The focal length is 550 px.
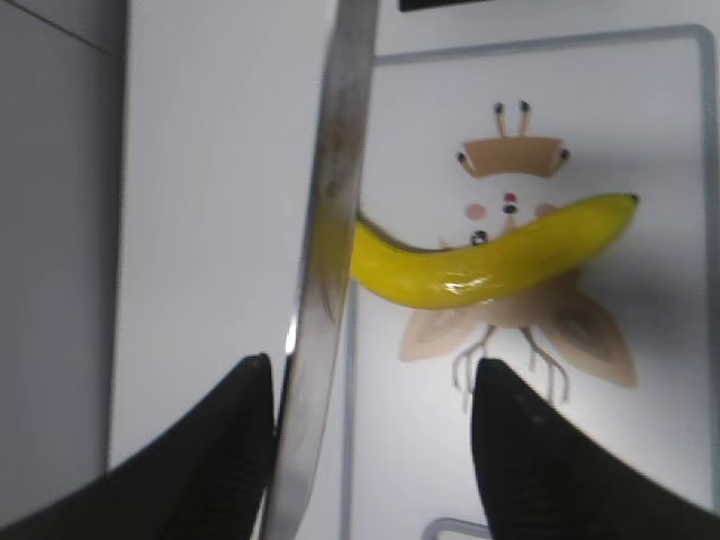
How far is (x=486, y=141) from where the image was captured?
0.351 metres

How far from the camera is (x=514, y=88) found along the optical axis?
34.8 cm

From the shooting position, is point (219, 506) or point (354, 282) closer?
point (219, 506)

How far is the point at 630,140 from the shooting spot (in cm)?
32.5

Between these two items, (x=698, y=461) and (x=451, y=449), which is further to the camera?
(x=451, y=449)

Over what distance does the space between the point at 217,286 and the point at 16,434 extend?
17.6 centimetres

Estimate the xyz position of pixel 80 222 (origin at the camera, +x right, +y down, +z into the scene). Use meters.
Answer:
(-0.230, -0.025, 0.453)

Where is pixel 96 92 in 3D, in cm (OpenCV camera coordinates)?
(-22.3, -13.4, 46.5)

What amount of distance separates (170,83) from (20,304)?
0.659 ft

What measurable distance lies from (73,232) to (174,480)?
0.429m

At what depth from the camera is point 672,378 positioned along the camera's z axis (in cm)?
31.0

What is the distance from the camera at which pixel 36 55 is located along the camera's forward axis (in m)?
0.415

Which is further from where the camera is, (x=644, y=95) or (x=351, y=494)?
(x=351, y=494)

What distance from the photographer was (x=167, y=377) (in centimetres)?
43.2

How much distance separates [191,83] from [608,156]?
0.309 metres

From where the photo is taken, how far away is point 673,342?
31.1 centimetres

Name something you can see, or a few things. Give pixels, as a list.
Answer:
- blade (332, 225)

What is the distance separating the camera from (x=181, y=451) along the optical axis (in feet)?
0.267
